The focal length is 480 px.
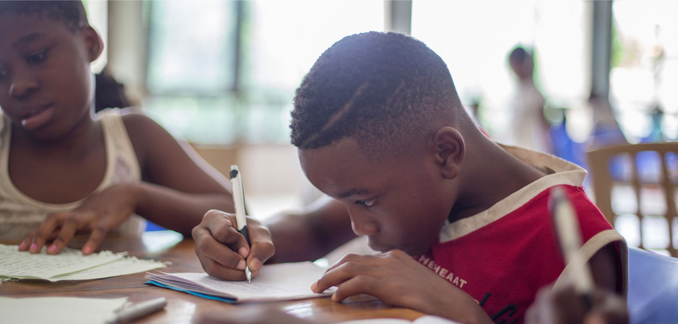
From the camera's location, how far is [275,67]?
5.68 m

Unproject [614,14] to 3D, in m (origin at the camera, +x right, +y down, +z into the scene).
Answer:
(3.49, -1.86, 6.06)

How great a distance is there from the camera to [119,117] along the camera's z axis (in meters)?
1.30

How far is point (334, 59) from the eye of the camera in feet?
2.51

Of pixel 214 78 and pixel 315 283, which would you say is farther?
pixel 214 78

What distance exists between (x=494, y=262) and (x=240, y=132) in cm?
512

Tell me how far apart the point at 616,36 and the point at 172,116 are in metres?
5.55

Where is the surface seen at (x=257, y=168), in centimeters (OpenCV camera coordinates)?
(-98, 7, 577)

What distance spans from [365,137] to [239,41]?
5037 mm

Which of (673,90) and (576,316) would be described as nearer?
(576,316)

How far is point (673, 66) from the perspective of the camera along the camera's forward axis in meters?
5.62

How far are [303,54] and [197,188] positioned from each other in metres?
4.63

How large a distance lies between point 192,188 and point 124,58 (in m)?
4.45

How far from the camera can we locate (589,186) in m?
3.69

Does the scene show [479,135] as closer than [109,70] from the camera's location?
Yes

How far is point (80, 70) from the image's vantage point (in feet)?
3.45

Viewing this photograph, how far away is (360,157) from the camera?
74 centimetres

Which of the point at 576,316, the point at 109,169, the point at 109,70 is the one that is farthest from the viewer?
the point at 109,70

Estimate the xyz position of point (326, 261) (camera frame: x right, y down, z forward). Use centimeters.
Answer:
(-5, 43, 206)

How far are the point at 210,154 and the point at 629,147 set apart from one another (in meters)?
4.46

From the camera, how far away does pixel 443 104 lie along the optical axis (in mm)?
796

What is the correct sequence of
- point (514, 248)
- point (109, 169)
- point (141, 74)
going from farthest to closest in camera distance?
point (141, 74) > point (109, 169) > point (514, 248)

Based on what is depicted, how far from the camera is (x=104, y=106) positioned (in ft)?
5.29
